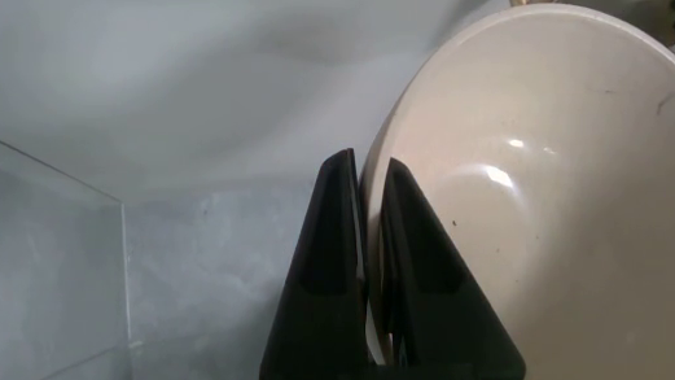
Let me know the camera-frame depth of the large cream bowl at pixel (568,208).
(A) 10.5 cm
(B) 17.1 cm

(B) 17.1 cm

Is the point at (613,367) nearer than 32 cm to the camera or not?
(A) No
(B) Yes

(B) Yes

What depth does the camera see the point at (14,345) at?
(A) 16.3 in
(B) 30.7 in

(A) 16.3 in

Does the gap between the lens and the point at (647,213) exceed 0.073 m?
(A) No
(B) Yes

(B) Yes

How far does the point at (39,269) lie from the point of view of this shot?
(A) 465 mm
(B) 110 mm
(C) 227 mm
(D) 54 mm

(A) 465 mm

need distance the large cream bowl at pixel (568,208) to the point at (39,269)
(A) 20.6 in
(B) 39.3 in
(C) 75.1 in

(A) 20.6 in

